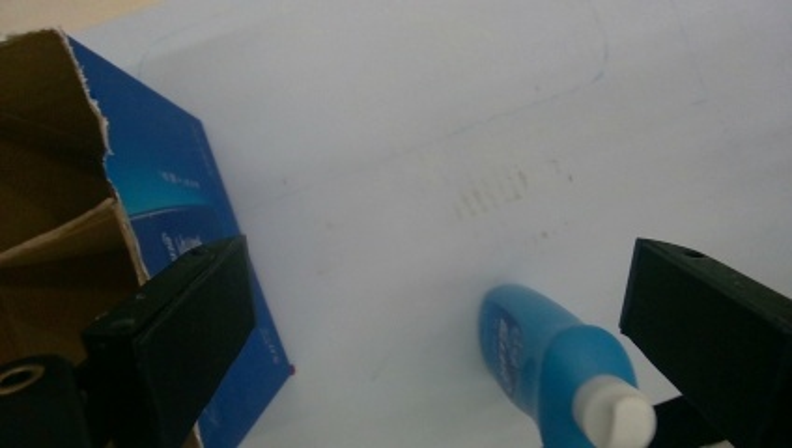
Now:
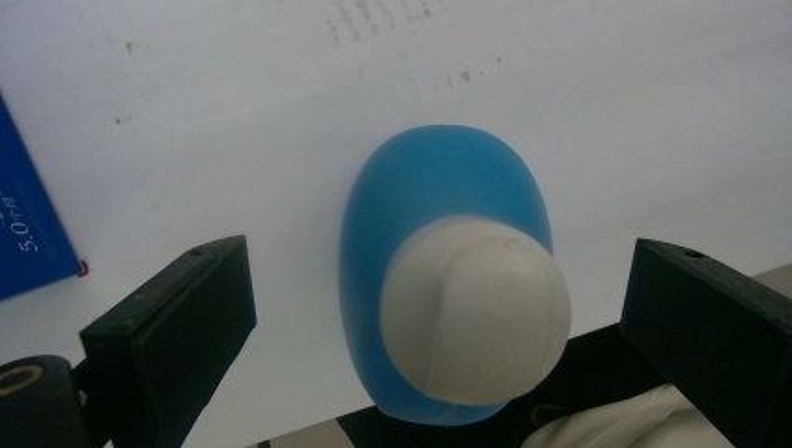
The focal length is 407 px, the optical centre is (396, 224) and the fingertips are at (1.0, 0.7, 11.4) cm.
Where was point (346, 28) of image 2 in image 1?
[466, 208]
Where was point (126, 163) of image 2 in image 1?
[324, 300]
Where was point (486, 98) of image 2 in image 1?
[558, 246]
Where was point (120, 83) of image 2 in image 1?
[322, 249]
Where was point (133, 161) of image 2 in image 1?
[328, 298]
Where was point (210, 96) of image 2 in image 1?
[378, 253]
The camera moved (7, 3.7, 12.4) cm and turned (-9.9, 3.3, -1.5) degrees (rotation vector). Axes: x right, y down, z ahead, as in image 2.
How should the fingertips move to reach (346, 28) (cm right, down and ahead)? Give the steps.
Same point in image 1: (466, 208)
Lens distortion: small
Without the rotation = (466, 208) rotated by (9.9, -3.3, 1.5) degrees = (445, 138)
Disparity in y = 138 - 28 = 110 px
Pixels from centre = 138 - 224 = -86 px
Depth = (focal length * move down - pixels from centre * move ahead) / disparity = (407 * 3.7 - (-86) * 12.4) / 110 = (1505.9 - (-1066.4)) / 110 = 2572.3 / 110 = 23.4 cm
Right of the camera = (x - centre x) * depth / focal length = (346 - 396) * 23.4 / 407 = -2.9 cm
Down from the camera = (y - centre y) * depth / focal length = (28 - 224) * 23.4 / 407 = -11.3 cm
From the fingertips = (right, down, depth) - fingertips = (-2.9, -11.3, 23.4) - (1.0, 0.7, 11.4) = (-3.9, -12.0, 12.0) cm
If I closed now, would that point be between the fingertips? no
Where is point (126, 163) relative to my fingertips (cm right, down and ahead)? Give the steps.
Same point in image 1: (324, 300)
Lens distortion: small
Without the rotation = (324, 300) rotated by (9.9, -3.3, 1.5) degrees = (300, 227)
Disparity in x = 300 - 126 = 174 px
Pixels from centre = 300 - 396 = -96 px
Depth = (focal length * move right - pixels from centre * move ahead) / disparity = (407 * 7 - (-96) * 12.4) / 174 = (2849 - (-1190.4)) / 174 = 4039.4 / 174 = 23.2 cm
Right of the camera ~ -15.6 cm
Down from the camera ~ -3.5 cm
From the fingertips = (right, down, depth) - fingertips = (-15.6, -3.5, 23.2) - (1.0, 0.7, 11.4) = (-16.6, -4.2, 11.8) cm
If I closed now, would that point be between the fingertips? no
